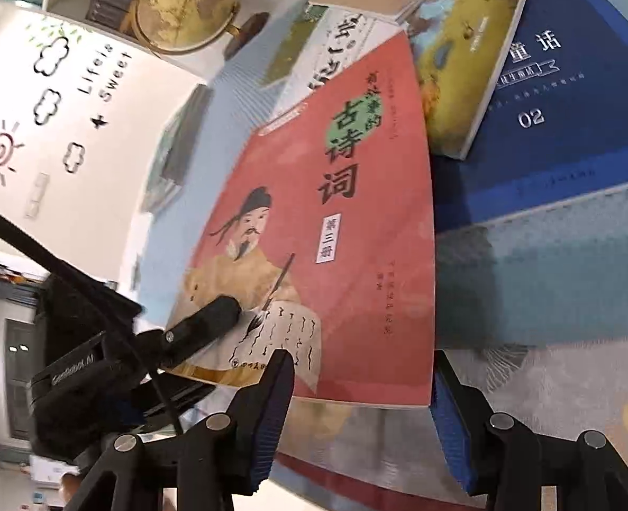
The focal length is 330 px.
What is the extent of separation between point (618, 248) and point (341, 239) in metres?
0.122

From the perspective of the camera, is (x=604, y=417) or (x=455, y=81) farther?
(x=455, y=81)

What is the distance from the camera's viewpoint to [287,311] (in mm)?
153

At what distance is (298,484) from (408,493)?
3.40 inches

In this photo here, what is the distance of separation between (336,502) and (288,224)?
167mm

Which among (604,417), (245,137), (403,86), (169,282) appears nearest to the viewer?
(604,417)

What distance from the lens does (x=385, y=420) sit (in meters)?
0.141

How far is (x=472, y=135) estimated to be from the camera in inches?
5.32

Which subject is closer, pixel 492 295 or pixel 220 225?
pixel 492 295

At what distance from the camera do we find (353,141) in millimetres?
180

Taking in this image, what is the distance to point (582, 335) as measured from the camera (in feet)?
0.286

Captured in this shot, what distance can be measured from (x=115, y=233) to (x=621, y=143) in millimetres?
1942

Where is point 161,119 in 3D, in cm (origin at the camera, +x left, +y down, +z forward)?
(98.8, -86.1, 179.3)

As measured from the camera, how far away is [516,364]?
10.4 centimetres

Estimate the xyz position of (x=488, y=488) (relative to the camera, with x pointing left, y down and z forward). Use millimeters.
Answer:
(-40, 56, 55)

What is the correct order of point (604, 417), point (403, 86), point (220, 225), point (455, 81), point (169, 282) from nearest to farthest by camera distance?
point (604, 417), point (455, 81), point (403, 86), point (220, 225), point (169, 282)

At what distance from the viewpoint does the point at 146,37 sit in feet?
1.542

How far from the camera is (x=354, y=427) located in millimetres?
153

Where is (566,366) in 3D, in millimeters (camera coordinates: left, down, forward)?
(-93, 40, 89)

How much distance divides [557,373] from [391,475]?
0.093 meters

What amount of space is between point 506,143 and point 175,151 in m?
0.508

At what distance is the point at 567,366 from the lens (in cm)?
8.8
